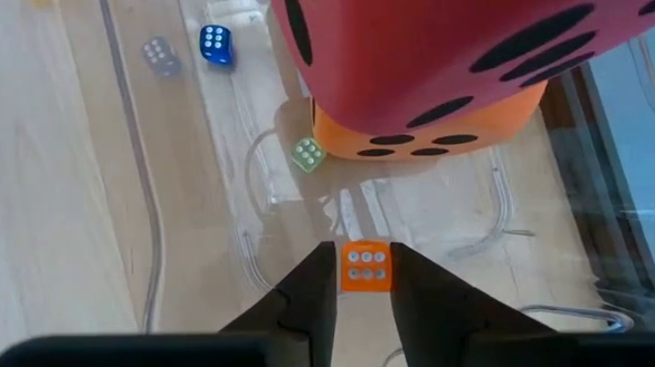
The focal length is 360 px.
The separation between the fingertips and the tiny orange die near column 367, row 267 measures 11 millimeters.
